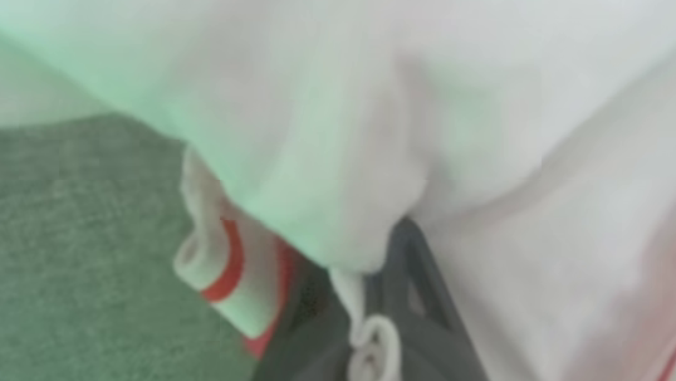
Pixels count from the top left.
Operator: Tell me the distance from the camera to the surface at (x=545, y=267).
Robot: Estimated at 0.09 meters.
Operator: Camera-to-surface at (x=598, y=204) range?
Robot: Around 0.09 meters.
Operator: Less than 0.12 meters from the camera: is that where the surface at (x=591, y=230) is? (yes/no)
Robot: Yes.
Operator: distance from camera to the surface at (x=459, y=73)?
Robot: 0.08 meters or so.
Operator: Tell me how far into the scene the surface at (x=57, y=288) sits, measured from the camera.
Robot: Roughly 0.09 meters from the viewpoint.
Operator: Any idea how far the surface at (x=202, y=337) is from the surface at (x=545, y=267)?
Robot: Looks like 0.05 meters.
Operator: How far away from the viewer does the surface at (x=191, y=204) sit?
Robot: Its depth is about 0.09 meters.
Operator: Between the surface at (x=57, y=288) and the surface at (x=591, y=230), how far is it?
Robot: roughly 0.08 meters
